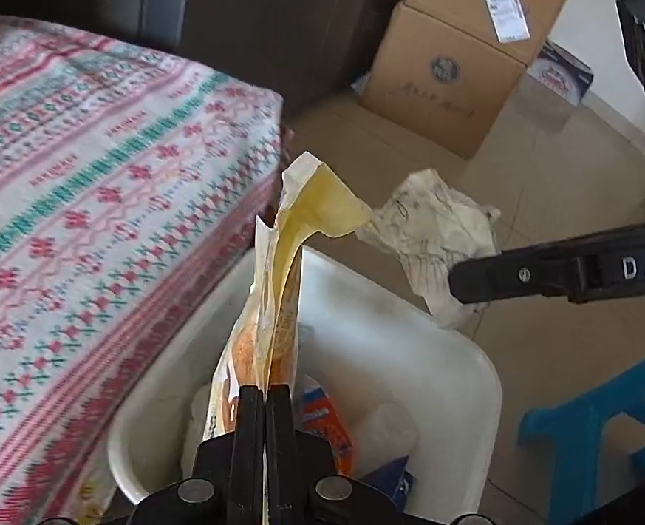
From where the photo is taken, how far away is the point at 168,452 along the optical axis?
0.309 meters

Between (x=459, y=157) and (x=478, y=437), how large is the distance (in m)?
0.973

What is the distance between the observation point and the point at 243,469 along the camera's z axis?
8.5 cm

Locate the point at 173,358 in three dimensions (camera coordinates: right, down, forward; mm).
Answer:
(-88, 57, 255)

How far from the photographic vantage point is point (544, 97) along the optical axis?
6.285 ft

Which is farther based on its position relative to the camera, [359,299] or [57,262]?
[359,299]

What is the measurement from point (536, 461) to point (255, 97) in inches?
26.06

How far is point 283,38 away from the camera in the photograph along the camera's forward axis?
2.311 ft

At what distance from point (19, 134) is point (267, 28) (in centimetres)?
47.9

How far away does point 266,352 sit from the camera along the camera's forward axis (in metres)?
0.124

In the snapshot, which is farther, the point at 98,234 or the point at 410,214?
the point at 98,234

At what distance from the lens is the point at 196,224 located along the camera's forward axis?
259mm

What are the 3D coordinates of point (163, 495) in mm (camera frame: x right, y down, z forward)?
(-29, 43, 73)

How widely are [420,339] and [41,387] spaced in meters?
0.270

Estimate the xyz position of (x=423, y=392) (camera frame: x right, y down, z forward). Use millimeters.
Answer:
(91, 113, 382)

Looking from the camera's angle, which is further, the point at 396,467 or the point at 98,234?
the point at 396,467

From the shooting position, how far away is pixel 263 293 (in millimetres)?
132

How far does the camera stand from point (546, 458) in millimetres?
631

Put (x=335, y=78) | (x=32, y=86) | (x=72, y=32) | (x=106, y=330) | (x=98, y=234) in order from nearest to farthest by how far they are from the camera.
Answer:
(x=106, y=330)
(x=98, y=234)
(x=32, y=86)
(x=72, y=32)
(x=335, y=78)

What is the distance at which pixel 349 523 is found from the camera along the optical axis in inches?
2.74

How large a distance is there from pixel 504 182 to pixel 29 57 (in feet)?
3.703

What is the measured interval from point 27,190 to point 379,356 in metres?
0.298

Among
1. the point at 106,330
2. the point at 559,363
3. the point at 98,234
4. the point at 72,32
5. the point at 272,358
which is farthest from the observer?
the point at 559,363
